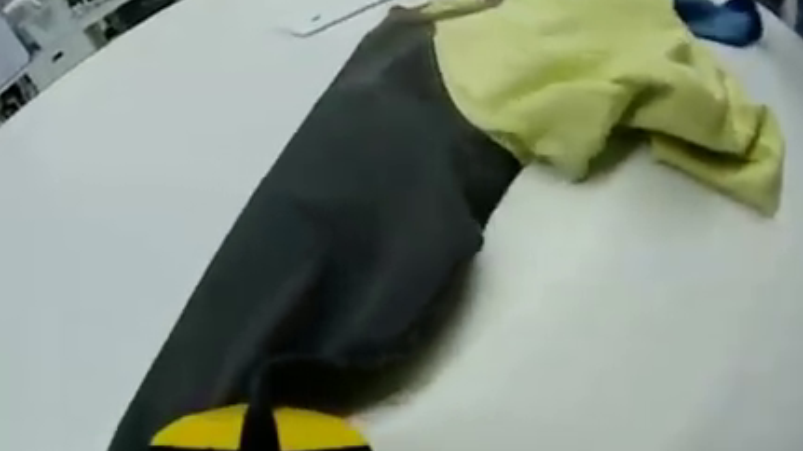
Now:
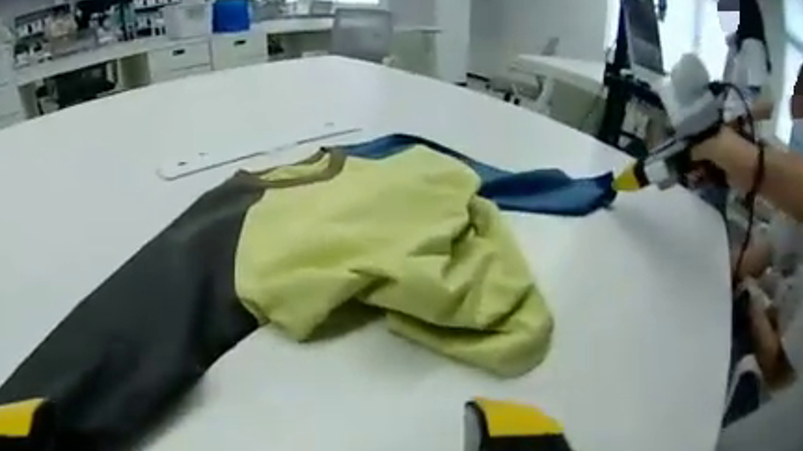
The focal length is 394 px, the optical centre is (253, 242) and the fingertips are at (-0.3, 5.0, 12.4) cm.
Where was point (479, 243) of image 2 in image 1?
[700, 59]
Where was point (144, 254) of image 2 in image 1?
[323, 109]
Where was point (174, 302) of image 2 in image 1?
[406, 148]
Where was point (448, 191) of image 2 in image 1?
out of view
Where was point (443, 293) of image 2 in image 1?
[712, 104]
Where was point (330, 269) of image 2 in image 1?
[587, 81]
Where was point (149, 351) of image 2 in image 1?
[397, 220]
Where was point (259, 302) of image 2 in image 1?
[518, 132]
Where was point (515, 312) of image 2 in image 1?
[758, 136]
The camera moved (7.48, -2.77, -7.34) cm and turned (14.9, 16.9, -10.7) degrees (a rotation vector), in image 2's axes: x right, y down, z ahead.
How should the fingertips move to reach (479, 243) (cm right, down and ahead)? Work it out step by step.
In image 1: (700, 59)
Lens distortion: too large to triangulate
Depth by eye ≈ 25.5 cm
Right of the camera ≈ 16.6 cm
Down from the camera ≈ 0.0 cm
From the fingertips = (right, down, depth) - fingertips = (16.6, 0.0, 25.5) - (-0.3, 5.0, 12.4) = (16.9, -5.0, 13.1) cm
Is that point where the fingertips would close? no
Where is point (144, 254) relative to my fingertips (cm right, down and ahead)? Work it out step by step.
In image 1: (323, 109)
Lens distortion: too large to triangulate
Depth by eye ≈ 32.8 cm
Right of the camera ≈ -9.4 cm
Down from the camera ≈ 1.0 cm
From the fingertips = (right, down, depth) - fingertips = (-9.4, 1.0, 32.8) - (-0.3, 5.0, 12.4) = (-9.1, -4.0, 20.4) cm
Is that point where the fingertips would close? no
